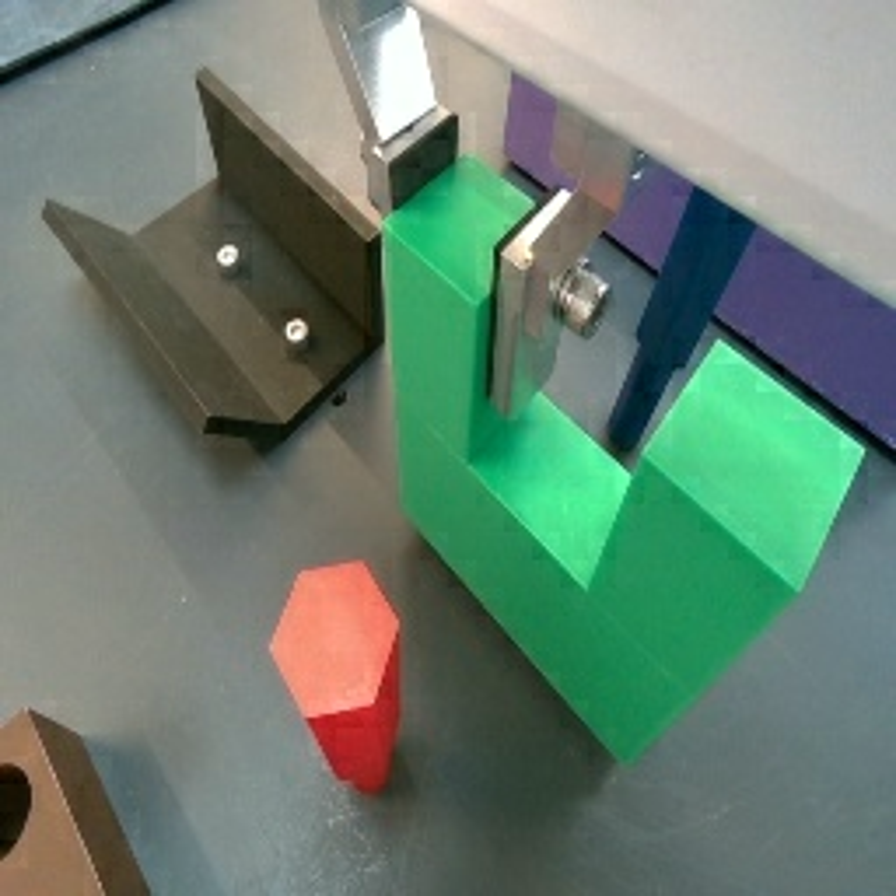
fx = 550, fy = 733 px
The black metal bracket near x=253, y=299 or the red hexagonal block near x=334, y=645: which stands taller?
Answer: the red hexagonal block
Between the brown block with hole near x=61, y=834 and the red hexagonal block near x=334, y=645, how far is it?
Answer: 4.2 inches
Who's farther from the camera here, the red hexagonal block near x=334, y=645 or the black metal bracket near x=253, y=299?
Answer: the black metal bracket
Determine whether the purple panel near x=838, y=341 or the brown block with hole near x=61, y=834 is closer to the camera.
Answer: the brown block with hole
